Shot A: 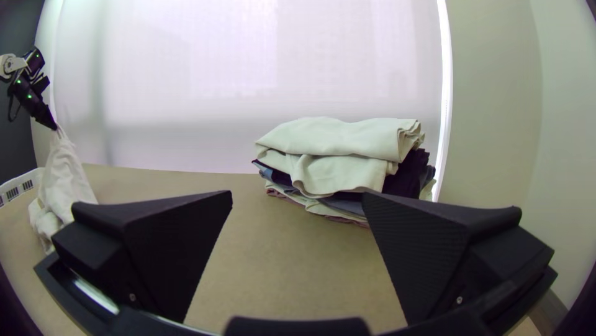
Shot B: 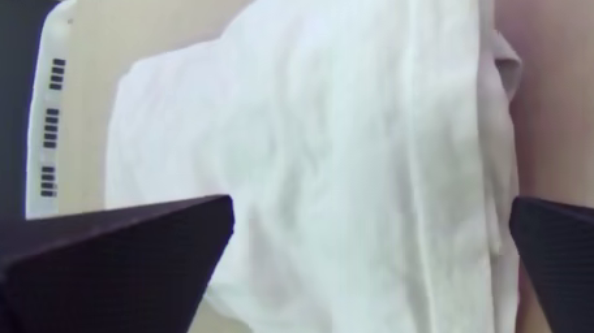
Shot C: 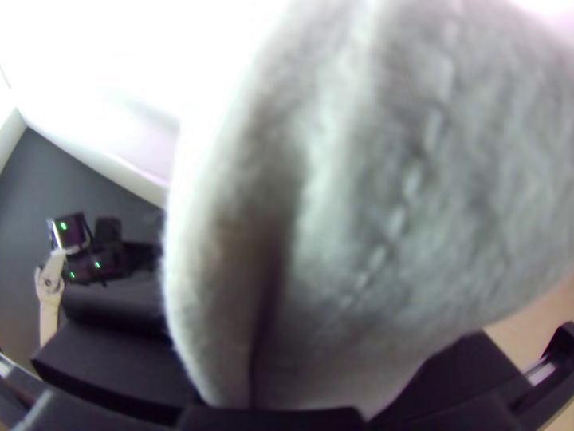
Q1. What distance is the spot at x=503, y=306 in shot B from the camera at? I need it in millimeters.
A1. ~133 millimeters

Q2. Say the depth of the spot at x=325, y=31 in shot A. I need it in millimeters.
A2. ~550 millimeters

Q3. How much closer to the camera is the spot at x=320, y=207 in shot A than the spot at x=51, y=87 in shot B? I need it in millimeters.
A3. 660 millimeters

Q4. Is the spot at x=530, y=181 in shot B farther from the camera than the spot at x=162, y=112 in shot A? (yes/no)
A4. No

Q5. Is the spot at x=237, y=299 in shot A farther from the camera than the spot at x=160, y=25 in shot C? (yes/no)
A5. No

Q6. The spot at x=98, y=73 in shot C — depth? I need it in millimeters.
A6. ~462 millimeters

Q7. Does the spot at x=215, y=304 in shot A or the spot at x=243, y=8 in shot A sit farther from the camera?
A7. The spot at x=243, y=8 in shot A

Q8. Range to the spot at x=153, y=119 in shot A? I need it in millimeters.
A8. ~597 millimeters

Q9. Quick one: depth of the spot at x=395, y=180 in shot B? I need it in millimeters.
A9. ~134 millimeters

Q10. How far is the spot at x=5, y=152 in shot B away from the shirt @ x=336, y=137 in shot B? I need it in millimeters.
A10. ~1691 millimeters

